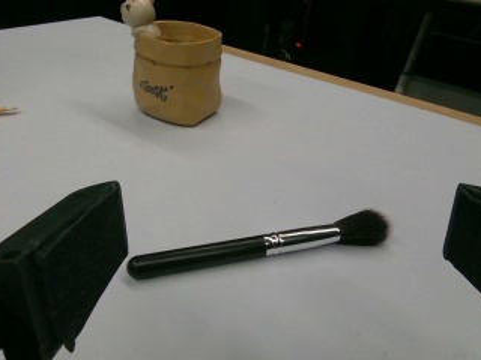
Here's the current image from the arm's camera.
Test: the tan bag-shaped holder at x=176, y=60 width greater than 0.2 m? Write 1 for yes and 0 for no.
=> 0
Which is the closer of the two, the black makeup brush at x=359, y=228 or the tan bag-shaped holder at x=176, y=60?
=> black makeup brush
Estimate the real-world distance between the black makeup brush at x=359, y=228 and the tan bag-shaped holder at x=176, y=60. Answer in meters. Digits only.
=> 0.195
